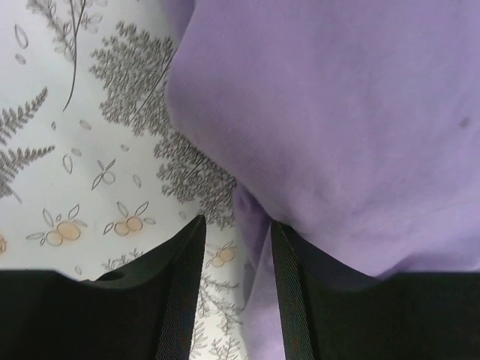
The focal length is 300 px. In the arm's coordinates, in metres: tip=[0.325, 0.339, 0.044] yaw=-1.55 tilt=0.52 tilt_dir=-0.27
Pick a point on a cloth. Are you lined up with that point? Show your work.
Cloth: pixel (337, 106)
Spot straight below the gripper: (231, 202)
Gap right in the image ≈ 0.035 m
Gap up in the image ≈ 0.059 m
Image right, in the arm's axes = (cos(yaw), sin(yaw)) = (cos(-1.55), sin(-1.55)) = (0.021, -1.000)
Image up, in the arm's axes = (-sin(yaw), cos(yaw)) = (1.000, 0.021)
Move = gap right × image right + gap up × image up = 0.035 × (0.021, -1.000) + 0.059 × (1.000, 0.021) = (0.060, -0.034) m
Goal = tip + move = (0.325, 0.339) + (0.060, -0.034) = (0.385, 0.305) m
Distance to move = √(0.060² + (-0.034)²) = 0.069 m
Lined up (within 0.02 m)? 0.069 ≥ 0.02, so no
